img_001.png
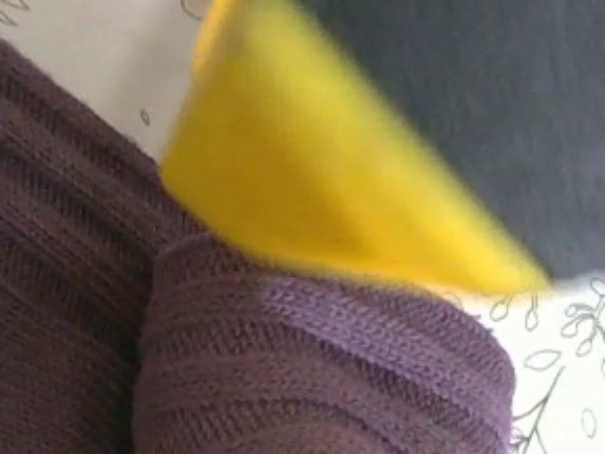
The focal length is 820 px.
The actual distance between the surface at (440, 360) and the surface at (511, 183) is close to 43 millimetres.
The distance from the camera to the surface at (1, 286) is 115 millimetres.
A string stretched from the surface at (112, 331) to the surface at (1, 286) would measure 17 millimetres.
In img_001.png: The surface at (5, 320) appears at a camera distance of 114 millimetres.
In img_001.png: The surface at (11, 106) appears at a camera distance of 125 millimetres.
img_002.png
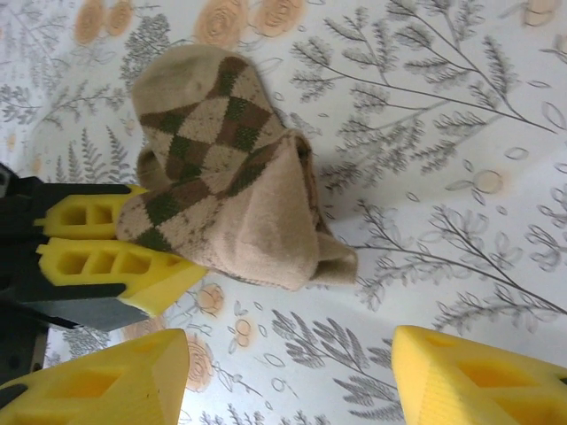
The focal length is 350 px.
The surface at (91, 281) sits 137 millimetres from the camera.
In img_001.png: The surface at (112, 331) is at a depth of 120 millimetres.
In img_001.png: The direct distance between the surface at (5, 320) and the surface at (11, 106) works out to 34 millimetres.
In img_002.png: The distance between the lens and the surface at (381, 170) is 151 millimetres.
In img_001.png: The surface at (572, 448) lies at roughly 172 millimetres from the camera.
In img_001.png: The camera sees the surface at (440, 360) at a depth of 99 millimetres.
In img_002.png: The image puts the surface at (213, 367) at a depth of 185 millimetres.
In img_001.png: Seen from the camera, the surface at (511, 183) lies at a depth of 60 millimetres.
